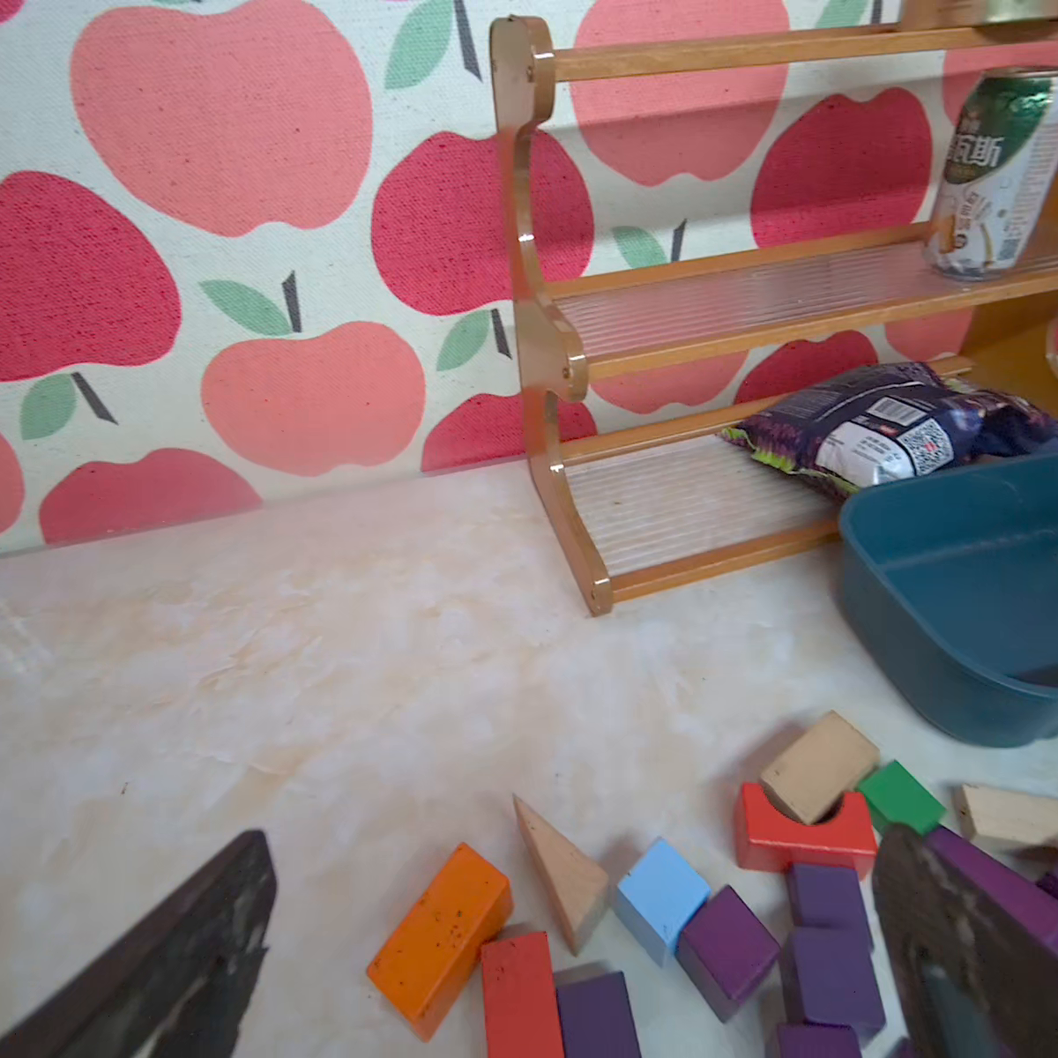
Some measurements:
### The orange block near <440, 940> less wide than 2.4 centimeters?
No

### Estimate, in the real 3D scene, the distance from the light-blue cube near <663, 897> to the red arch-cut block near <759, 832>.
Approximately 5 centimeters.

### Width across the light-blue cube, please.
Probably around 4 centimeters.

